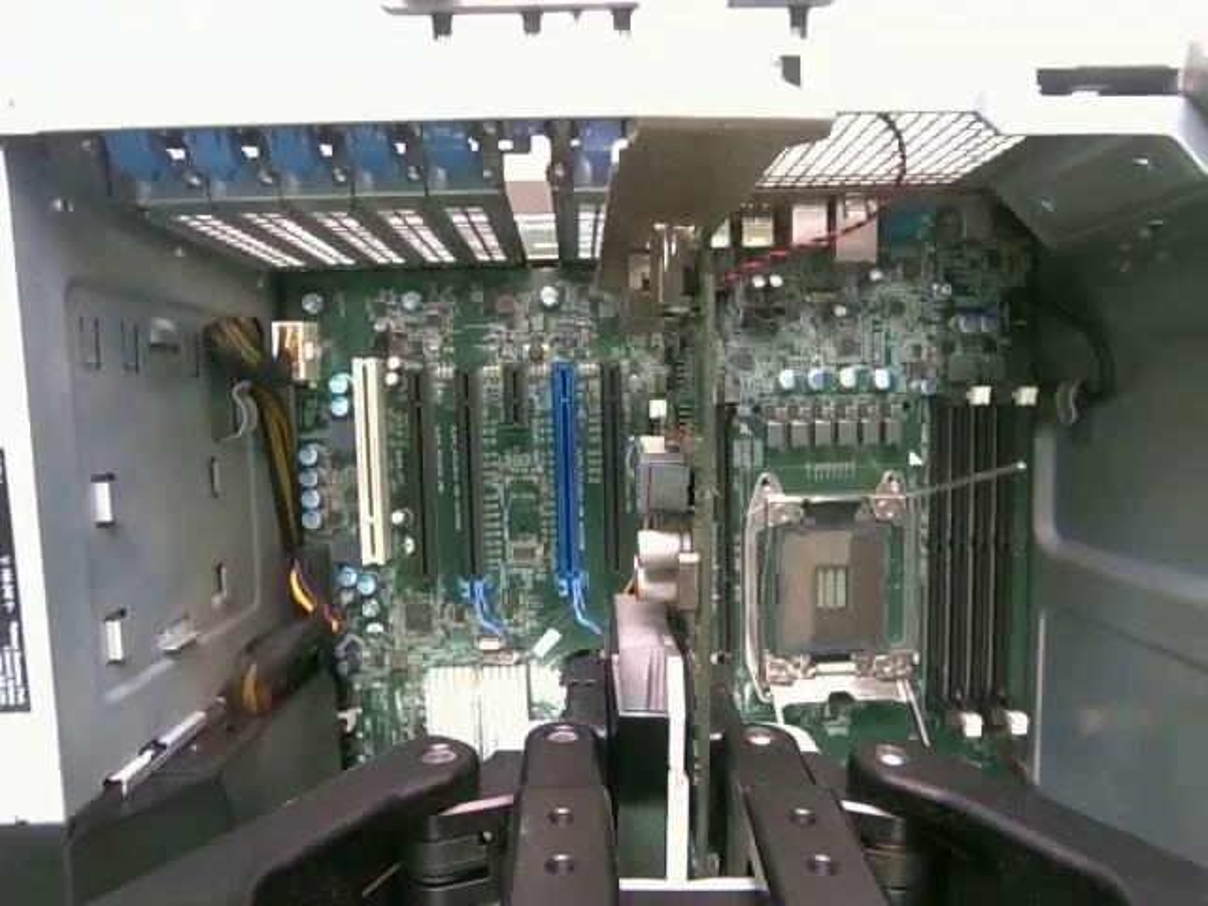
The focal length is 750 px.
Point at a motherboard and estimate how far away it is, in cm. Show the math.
Position in the image: (501, 438)
Edge pixels: (300, 502), (1025, 484)
Apparent size = √((1025 − 300)² + (502 − 484)²) = 725 px
Actual size ≈ 31.6 cm
Depth = focal length × actual size / apparent size = 750 × 31.6 / 725 = 32.7 cm
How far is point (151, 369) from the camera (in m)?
0.226
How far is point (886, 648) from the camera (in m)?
0.329
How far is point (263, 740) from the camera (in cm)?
24.1
